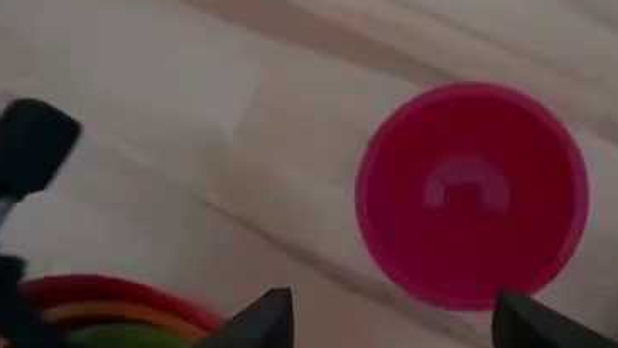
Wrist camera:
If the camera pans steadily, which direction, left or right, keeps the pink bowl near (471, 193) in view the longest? right
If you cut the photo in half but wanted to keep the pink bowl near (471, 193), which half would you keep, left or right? right
